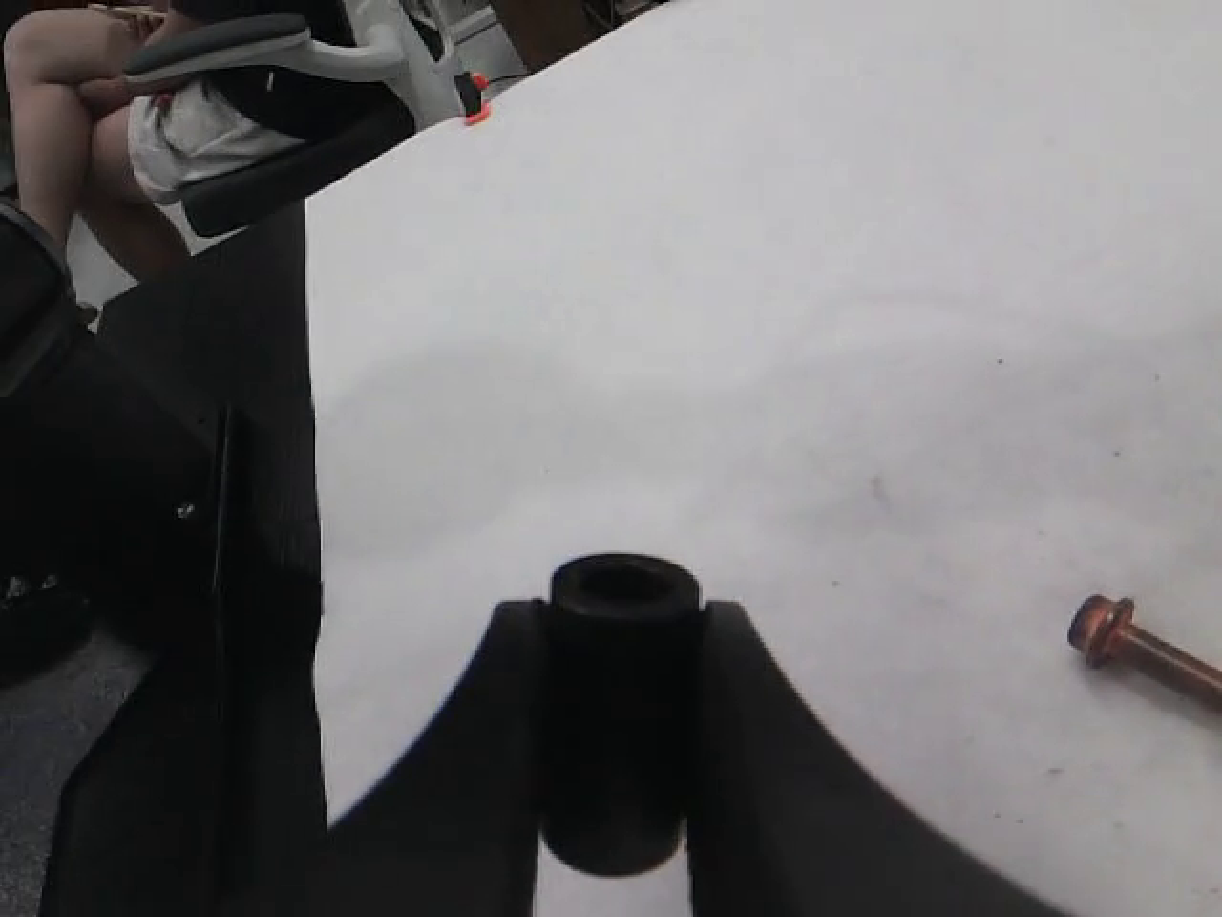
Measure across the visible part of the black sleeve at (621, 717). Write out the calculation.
Real size ≈ 3.7 cm
Edge pixels: (616, 876), (627, 555)
Size in the image = √((627 - 616)² + (876 - 555)²) = 321 px
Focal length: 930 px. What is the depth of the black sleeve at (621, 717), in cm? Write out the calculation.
Distance = focal length · real size / size in the image = 930 · 3.7 / 321 = 10.7 cm
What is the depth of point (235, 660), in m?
0.370
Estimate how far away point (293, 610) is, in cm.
37.5
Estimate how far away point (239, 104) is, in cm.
156.9
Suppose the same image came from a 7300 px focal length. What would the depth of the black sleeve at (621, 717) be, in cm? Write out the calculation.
Distance = focal length · real size / size in the image = 7300 · 3.7 / 321 = 84.1 cm
